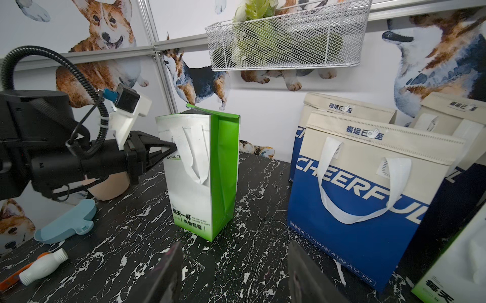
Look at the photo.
Looking at this frame, how far are the fingertips from the white handle strap at (198,150)?
=> About 251 mm from the white handle strap at (198,150).
Looking at this frame, how far are the fingertips from the bag at (380,165)?
=> About 279 mm from the bag at (380,165).
